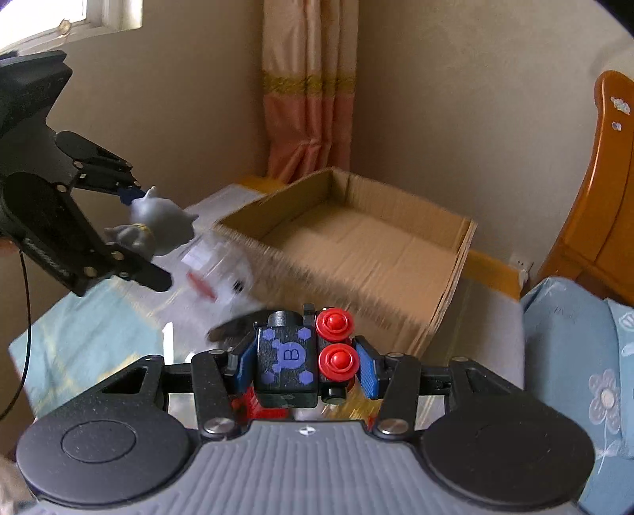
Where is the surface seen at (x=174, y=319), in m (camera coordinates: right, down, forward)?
(-0.150, 0.053, 0.309)

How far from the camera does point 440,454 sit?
45 millimetres

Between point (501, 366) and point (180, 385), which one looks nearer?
point (180, 385)

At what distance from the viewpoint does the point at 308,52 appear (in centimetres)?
55.8

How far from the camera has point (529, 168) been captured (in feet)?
2.143

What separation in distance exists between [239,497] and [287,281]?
252mm

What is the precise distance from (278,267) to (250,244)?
0.038m

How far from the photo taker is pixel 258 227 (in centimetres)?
38.3

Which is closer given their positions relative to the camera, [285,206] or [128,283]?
[128,283]

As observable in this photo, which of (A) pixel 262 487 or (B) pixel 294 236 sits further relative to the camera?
(B) pixel 294 236

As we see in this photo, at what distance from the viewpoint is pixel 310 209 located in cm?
47.2

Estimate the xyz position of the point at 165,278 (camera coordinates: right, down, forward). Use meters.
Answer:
(-0.096, 0.004, 0.185)

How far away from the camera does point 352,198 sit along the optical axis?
0.476 m

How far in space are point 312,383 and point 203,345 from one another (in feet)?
0.691

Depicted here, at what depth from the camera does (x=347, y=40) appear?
59.4cm

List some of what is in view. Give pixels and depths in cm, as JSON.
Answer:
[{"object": "open cardboard box", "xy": [448, 285], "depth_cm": 27.4}, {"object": "black toy train", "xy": [295, 361], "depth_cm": 11.5}]

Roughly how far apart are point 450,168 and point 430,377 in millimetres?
924

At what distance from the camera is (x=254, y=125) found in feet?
2.507
